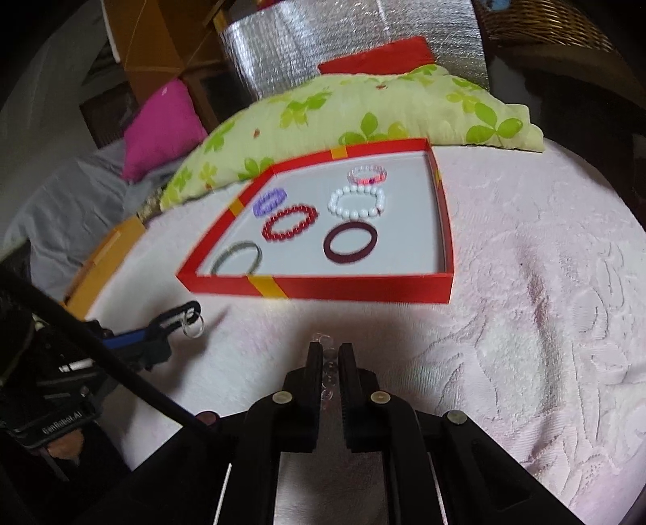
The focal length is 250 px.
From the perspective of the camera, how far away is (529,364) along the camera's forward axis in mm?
110

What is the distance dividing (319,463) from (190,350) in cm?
15.5

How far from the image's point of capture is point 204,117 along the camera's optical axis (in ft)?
2.41

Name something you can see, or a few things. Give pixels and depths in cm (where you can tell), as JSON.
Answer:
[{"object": "clear ring", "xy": [192, 325]}, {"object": "orange box", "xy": [105, 259]}, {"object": "pink cushion", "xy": [162, 125], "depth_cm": 61.4}, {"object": "clear bead bracelet", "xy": [329, 364]}, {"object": "red tray", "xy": [363, 289], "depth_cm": 16.7}]

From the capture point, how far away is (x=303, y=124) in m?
0.39

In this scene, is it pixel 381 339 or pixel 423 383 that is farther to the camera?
pixel 381 339

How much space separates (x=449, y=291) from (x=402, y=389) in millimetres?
69

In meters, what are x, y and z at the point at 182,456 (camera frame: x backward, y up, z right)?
(-0.048, -0.047, -0.040)

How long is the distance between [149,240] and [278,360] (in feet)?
1.67

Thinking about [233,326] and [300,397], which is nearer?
[300,397]

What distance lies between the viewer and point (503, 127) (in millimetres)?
264

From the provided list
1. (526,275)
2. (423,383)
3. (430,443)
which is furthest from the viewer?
(526,275)

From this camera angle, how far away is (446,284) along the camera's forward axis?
144mm

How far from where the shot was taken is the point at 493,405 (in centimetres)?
10.5

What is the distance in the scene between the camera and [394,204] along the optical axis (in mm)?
243

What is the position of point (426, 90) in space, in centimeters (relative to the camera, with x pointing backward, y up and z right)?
(-30.0, 33.0, 16.9)

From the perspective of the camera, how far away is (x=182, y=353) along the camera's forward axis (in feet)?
0.66

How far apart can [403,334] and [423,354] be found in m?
0.02
